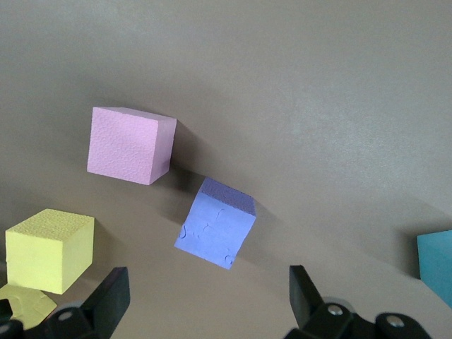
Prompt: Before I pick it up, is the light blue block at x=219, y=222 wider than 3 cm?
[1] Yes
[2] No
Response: 1

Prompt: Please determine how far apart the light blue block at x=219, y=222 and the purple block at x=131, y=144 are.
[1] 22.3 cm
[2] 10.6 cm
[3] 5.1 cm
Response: 2

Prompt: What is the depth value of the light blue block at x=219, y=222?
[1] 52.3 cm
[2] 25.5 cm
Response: 2

